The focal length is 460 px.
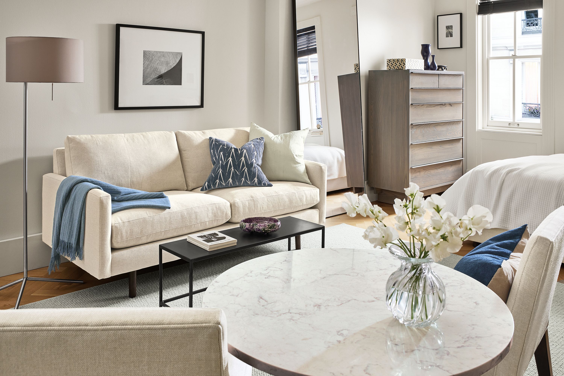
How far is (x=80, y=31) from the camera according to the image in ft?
10.9

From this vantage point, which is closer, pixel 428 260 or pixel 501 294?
pixel 428 260

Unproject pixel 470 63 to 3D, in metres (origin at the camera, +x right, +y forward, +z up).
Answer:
(2.24, 5.50, 1.47)

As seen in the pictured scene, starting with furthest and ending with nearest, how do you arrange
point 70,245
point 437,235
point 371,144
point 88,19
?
point 371,144, point 88,19, point 70,245, point 437,235

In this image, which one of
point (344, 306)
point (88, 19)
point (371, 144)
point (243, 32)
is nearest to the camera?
point (344, 306)

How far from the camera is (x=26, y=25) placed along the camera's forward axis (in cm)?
308

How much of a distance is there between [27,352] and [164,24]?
136 inches

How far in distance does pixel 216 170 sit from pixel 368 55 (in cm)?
242

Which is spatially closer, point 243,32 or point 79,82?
point 79,82

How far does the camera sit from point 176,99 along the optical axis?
3.87 m

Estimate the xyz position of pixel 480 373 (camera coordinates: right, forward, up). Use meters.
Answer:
(0.46, 1.06, -0.43)

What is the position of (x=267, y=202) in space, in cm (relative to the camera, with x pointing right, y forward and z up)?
(-11, 334, -10)

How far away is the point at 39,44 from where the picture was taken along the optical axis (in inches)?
102

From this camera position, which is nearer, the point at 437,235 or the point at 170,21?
the point at 437,235

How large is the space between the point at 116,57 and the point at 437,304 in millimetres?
3087

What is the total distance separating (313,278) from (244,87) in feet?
10.1

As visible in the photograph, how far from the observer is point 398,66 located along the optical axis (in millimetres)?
4734

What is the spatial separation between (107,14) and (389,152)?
2987 mm

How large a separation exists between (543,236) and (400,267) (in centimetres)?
39

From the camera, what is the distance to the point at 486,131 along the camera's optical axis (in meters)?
5.50

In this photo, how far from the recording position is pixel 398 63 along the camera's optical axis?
4.72m

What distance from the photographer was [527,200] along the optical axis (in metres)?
3.15

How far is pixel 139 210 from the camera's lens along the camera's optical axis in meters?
2.75
